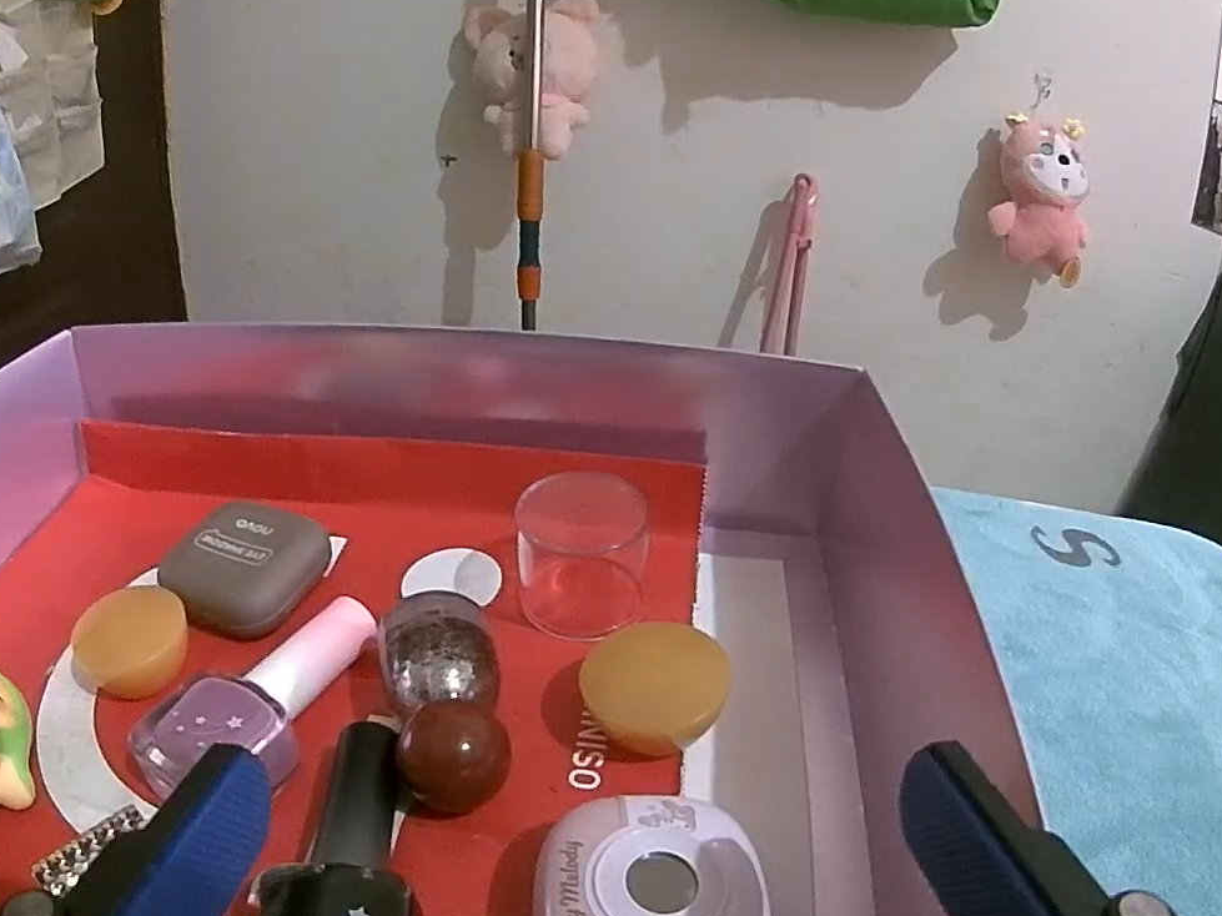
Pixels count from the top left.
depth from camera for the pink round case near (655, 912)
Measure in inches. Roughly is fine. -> approximately 5 in
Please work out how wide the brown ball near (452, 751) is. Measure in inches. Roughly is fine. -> approximately 1 in
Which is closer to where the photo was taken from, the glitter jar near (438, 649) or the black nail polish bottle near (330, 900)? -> the black nail polish bottle
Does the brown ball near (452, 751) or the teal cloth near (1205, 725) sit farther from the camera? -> the teal cloth
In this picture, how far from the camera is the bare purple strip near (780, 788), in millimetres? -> approximately 183 mm
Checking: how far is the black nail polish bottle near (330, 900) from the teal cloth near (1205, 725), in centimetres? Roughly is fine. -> approximately 27 cm
